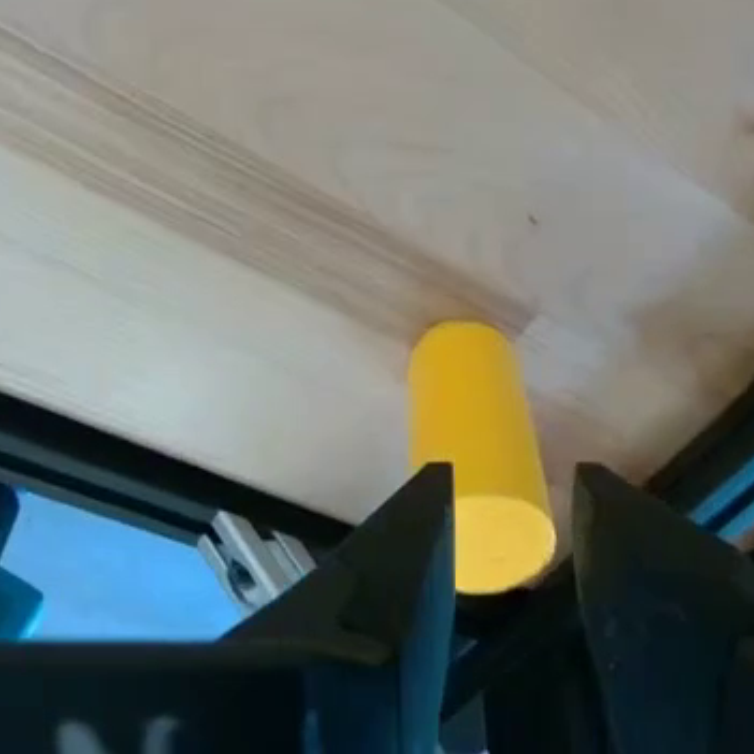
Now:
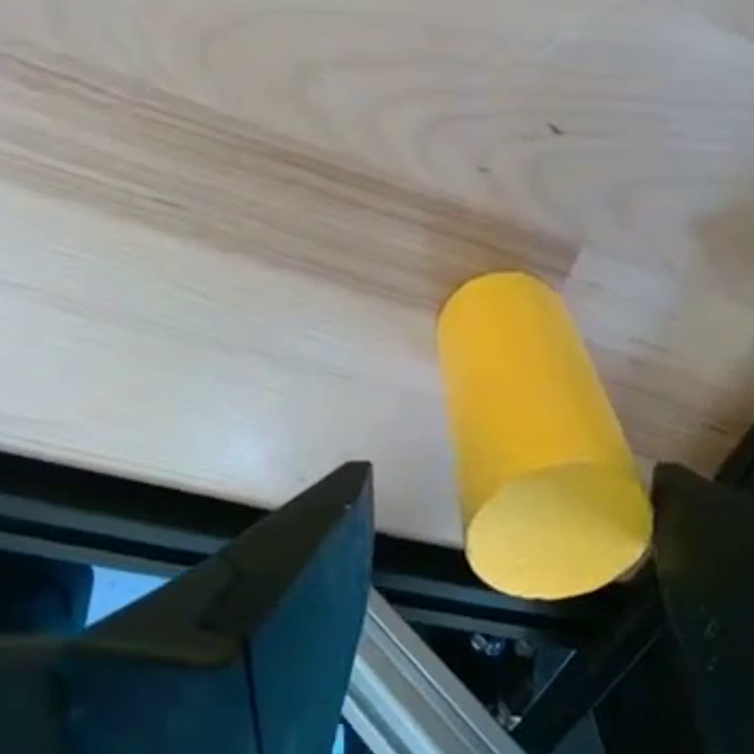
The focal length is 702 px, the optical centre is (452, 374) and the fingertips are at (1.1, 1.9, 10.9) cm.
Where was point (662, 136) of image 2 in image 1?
[617, 242]
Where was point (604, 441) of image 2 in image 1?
[528, 478]
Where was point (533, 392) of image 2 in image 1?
[480, 430]
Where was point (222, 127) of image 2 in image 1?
[256, 167]
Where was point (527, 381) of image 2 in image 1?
[477, 420]
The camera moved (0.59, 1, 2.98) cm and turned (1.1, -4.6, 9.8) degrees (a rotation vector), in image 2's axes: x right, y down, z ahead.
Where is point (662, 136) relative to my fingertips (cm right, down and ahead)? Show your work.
Same point in image 1: (617, 242)
Lens distortion: small
With the camera's turn undone = (617, 242) rotated by (-1.1, 4.6, -9.8) degrees = (652, 222)
Shift in y = 222 - 136 = 86 px
Pixels from centre = 222 - 374 = -152 px
Depth = (focal length * move down - pixels from centre * move ahead) / shift = (702 * 1 - (-152) * 2.98) / 86 = (702 - (-452.96)) / 86 = 1154.96 / 86 = 13.4 cm
Right of the camera = (x - centre x) * depth / focal length = (662 - 452) * 13.4 / 702 = 4.0 cm
Down from the camera = (y - centre y) * depth / focal length = (136 - 374) * 13.4 / 702 = -4.5 cm
Offset = (right, down, depth) - fingertips = (4.0, -4.5, 13.4) - (1.1, 1.9, 10.9) = (2.9, -6.4, 2.5) cm
Would closing now pinch that exact spot? no
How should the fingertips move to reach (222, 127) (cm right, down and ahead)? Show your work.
Same point in image 1: (256, 167)
Lens distortion: small
With the camera's turn undone = (256, 167) rotated by (-1.1, 4.6, -9.8) degrees = (286, 216)
Shift in y = 216 - 127 = 89 px
Pixels from centre = 216 - 374 = -158 px
Depth = (focal length * move down - pixels from centre * move ahead) / shift = (702 * 1 - (-158) * 2.98) / 89 = (702 - (-470.84)) / 89 = 1172.84 / 89 = 13.2 cm
Right of the camera = (x - centre x) * depth / focal length = (222 - 452) * 13.2 / 702 = -4.3 cm
Down from the camera = (y - centre y) * depth / focal length = (127 - 374) * 13.2 / 702 = -4.6 cm
Offset = (right, down, depth) - fingertips = (-4.3, -4.6, 13.2) - (1.1, 1.9, 10.9) = (-5.4, -6.5, 2.3) cm
Would closing now pinch that exact spot? no
